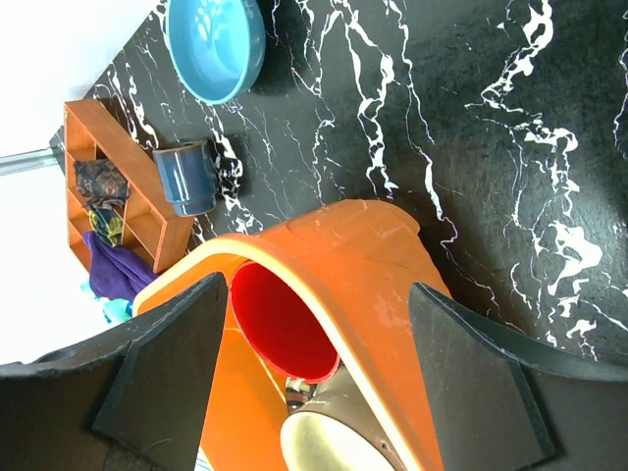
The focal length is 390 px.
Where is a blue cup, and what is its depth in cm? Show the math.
Pixel: (186, 178)
Endpoints: (180, 146), (197, 214)
Span in pixels = sqrt((197 - 180)**2 + (214 - 146)**2) = 70 px
Real span ~ 8.0 cm
Distance from the camera = focal length * real span / span in pixels = 390 * 8.0 / 70 = 44.6 cm
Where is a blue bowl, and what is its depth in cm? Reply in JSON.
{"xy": [214, 43], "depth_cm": 38.8}
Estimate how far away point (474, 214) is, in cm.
30.5
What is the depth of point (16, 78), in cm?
48.8
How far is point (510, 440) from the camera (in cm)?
7.1
